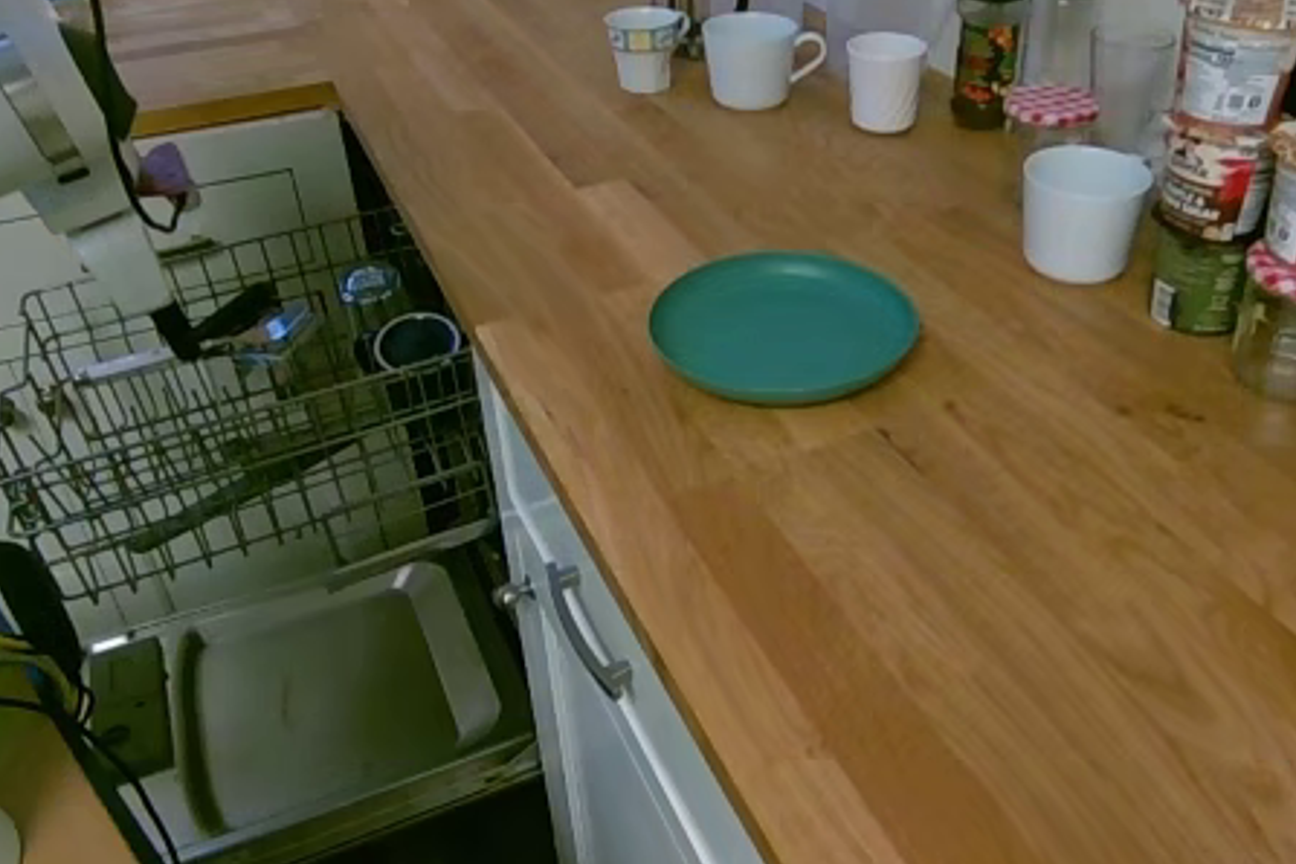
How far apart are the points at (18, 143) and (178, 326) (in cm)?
26.9
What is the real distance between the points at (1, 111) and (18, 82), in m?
0.022
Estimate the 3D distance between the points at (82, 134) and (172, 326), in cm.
25.6
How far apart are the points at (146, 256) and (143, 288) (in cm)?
2.6
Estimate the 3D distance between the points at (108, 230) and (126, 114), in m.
0.100
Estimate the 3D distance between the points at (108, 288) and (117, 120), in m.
0.143
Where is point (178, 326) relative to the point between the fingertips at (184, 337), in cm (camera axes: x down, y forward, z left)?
-1.0, -2.2, -0.7
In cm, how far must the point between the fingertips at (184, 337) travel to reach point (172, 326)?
2.7
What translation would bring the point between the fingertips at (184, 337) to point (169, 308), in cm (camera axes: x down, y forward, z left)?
-2.5, -3.7, -0.7
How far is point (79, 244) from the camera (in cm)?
83.9
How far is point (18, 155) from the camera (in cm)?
75.0
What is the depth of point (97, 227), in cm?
84.4
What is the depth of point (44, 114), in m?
0.747
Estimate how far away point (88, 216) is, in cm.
83.6
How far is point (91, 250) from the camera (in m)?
0.842
